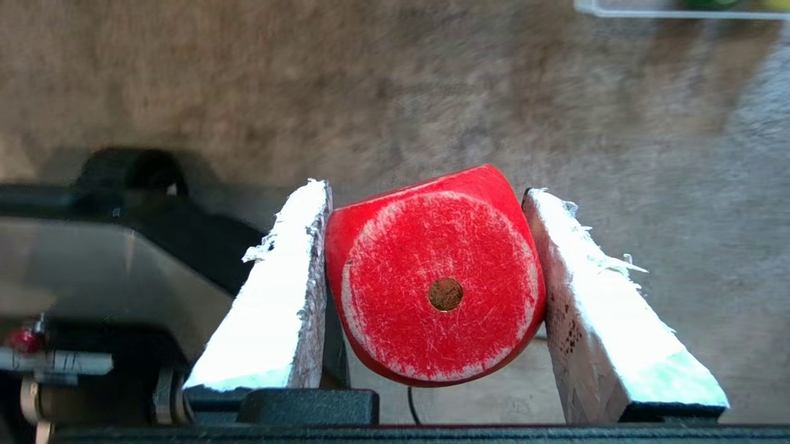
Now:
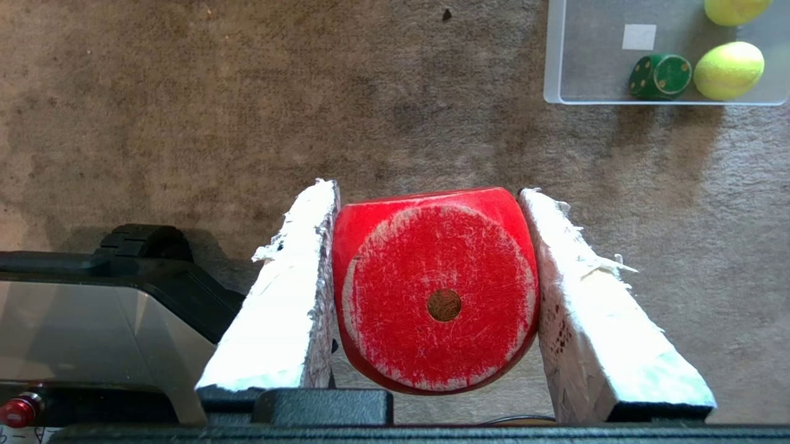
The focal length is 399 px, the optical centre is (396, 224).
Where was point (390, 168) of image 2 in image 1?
[393, 86]
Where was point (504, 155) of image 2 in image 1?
[522, 72]
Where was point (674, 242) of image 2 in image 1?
[694, 174]
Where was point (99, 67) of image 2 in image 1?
out of view
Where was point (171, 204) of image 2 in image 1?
[155, 123]
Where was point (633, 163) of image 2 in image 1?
[665, 85]
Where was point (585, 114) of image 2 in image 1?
[619, 25]
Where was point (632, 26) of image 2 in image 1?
out of view
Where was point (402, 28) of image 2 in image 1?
out of view
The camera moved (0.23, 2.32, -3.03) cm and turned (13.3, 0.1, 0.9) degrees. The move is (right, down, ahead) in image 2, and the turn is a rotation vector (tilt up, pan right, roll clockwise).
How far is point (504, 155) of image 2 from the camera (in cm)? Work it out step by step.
Match in image 1: (522, 72)
Lens distortion: small
Corrected for the turn = (522, 72) rotated by (-13.3, -0.1, -0.9) degrees = (512, 169)
Parallax in y = 169 - 155 = 14 px
Pixels from centre = 169 - 224 = -55 px
Depth = (focal length * move down - pixels from centre * move ahead) / parallax = (399 * 2.32 - (-55) * (-3.03)) / 14 = (925.68 - 166.65) / 14 = 759.03 / 14 = 54.2 cm
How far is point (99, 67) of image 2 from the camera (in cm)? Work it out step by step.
Match in image 1: out of view, so can't triangulate
Depth by eye: about 53.1 cm
